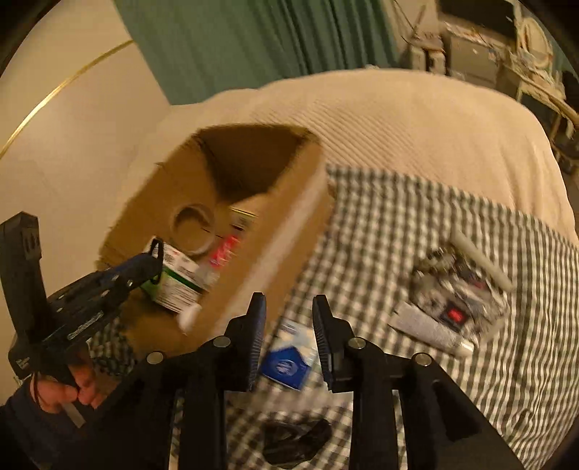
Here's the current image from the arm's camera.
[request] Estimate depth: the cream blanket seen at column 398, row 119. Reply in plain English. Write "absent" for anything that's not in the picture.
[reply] The estimated depth of the cream blanket seen at column 398, row 119 from the camera is 12.5 in.
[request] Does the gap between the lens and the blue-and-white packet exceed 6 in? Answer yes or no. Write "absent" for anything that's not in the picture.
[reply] Yes
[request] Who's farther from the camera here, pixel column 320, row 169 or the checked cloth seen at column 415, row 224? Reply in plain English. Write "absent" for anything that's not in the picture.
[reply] Of the two, pixel column 320, row 169 and the checked cloth seen at column 415, row 224, the farther is the checked cloth seen at column 415, row 224.
